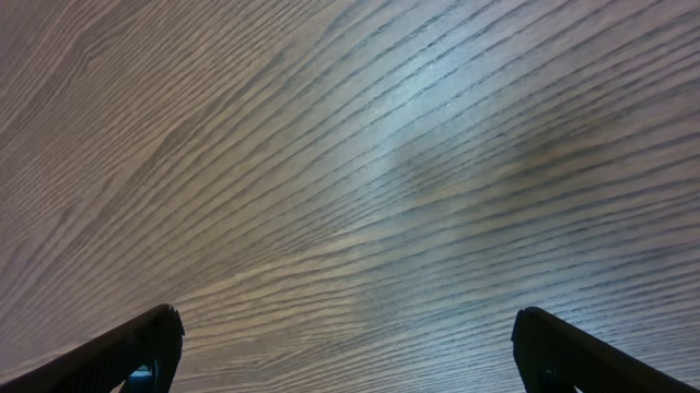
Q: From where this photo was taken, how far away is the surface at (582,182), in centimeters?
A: Maybe 18.2 centimeters.
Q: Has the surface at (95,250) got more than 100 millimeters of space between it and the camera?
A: yes
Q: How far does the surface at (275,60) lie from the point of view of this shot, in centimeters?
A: Approximately 22.4 centimeters.
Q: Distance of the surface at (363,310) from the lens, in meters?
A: Around 0.245 meters.
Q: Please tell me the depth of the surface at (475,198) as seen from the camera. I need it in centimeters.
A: Its depth is about 20.2 centimeters.
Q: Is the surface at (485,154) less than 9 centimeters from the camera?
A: no
